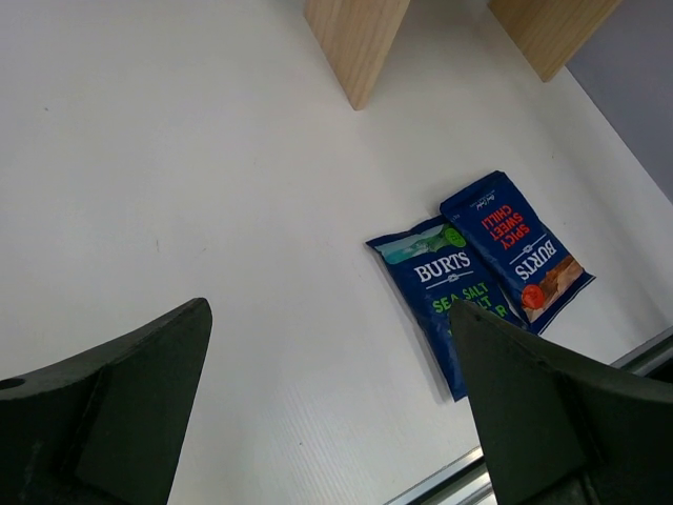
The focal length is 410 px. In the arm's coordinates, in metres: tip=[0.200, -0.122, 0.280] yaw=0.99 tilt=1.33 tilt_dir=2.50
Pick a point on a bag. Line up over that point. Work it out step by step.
Bag: pixel (541, 276)
Going straight down, the gripper lands at: (263, 399)
Offset right in the picture ≈ 0.323 m
Offset up in the picture ≈ 0.152 m
Picture right, in the arm's axes = (cos(yaw), sin(yaw)) = (cos(0.99), sin(0.99)) = (0.549, 0.836)
Picture up, in the arm's axes = (-sin(yaw), cos(yaw)) = (-0.836, 0.549)
Move = offset right × picture right + offset up × picture up = 0.323 × (0.549, 0.836) + 0.152 × (-0.836, 0.549) = (0.050, 0.353) m
Target = tip + move = (0.200, -0.122) + (0.050, 0.353) = (0.250, 0.231) m
Length of the move = √(0.050² + 0.353²) = 0.357 m
Lined up already (within 0.02 m)? 0.357 ≥ 0.02, so no
